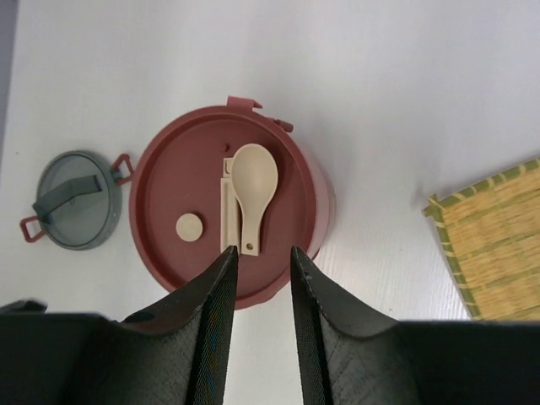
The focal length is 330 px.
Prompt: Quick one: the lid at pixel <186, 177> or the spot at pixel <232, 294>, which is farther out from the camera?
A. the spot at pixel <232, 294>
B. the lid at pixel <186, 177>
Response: B

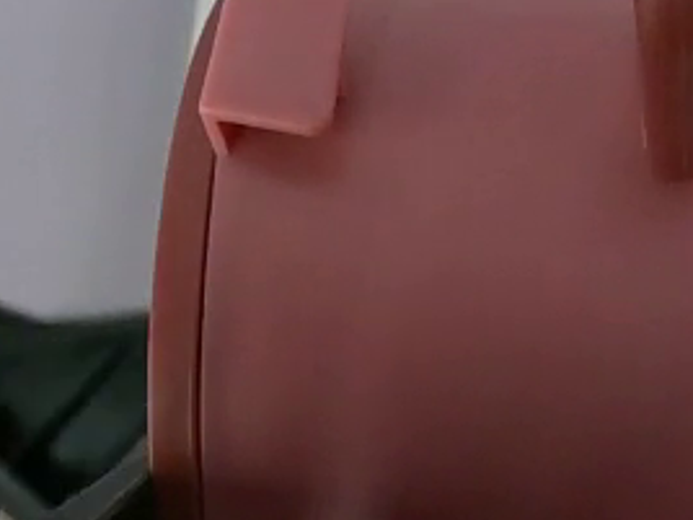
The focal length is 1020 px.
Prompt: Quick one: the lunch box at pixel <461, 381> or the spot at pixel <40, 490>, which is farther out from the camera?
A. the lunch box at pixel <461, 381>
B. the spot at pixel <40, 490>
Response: B

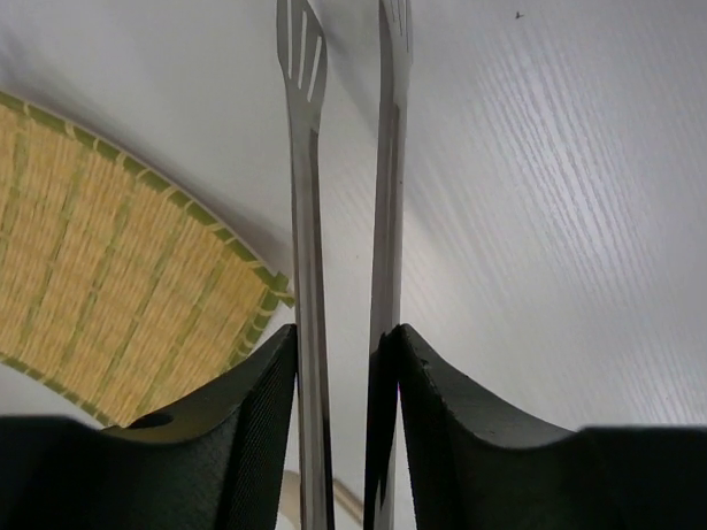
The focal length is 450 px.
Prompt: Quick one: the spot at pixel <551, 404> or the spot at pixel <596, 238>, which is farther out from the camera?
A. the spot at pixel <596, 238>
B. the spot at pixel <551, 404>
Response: B

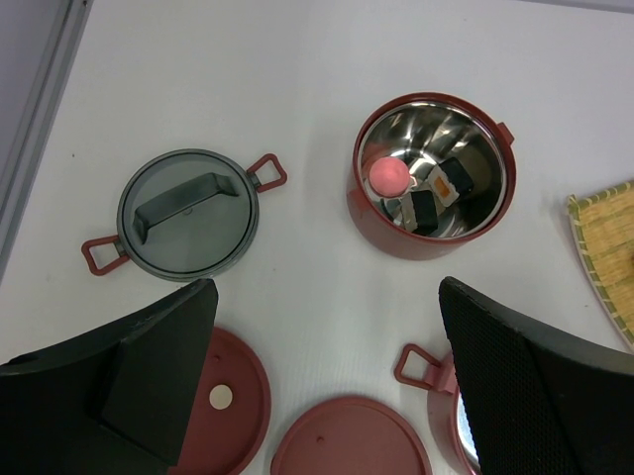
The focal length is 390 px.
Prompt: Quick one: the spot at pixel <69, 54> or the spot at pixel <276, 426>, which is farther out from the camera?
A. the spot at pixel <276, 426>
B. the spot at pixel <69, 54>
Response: B

